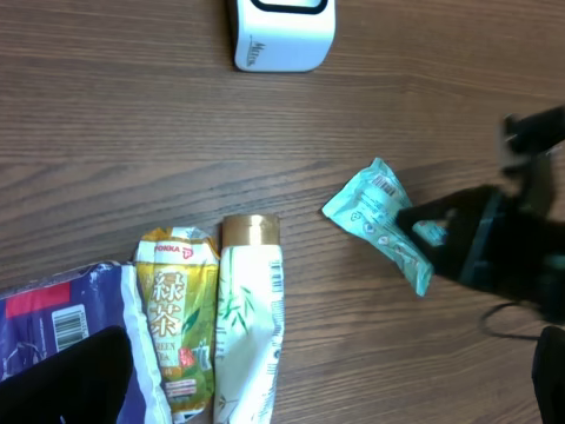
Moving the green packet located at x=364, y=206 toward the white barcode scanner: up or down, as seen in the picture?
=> up
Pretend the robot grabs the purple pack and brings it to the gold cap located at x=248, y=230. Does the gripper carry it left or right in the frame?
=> right
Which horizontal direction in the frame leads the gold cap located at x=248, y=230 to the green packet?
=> right
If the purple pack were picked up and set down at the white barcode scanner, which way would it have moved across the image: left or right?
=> right
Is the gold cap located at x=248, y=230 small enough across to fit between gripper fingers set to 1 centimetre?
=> no
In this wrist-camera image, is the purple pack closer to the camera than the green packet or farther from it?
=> closer
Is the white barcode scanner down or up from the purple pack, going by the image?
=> up
